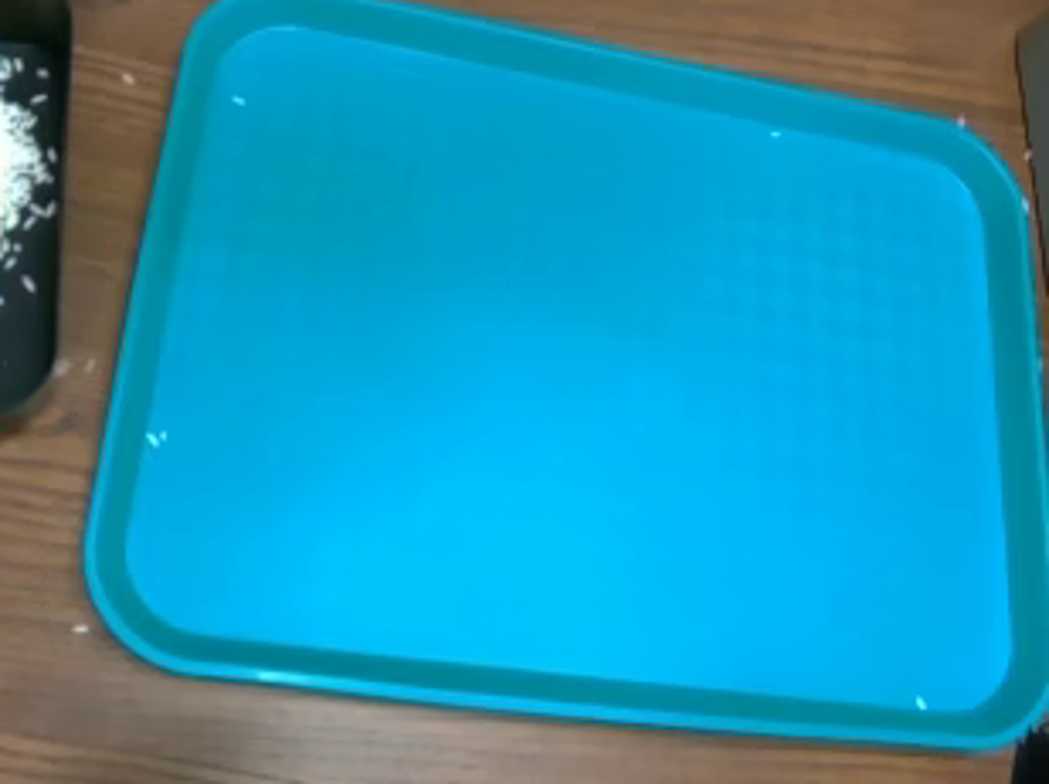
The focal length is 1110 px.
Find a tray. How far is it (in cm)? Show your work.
Location: (578, 398)
Endpoints: (131, 315), (1041, 425)
Span in pixels = √((1041 − 131)² + (425 − 315)²) = 917 px
True span ≈ 41.3 cm
Distance from the camera = focal length × true span / span in pixels = 1110 × 41.3 / 917 = 50.0 cm
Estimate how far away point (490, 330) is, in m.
0.48
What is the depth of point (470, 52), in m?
0.52
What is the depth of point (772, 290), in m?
0.52
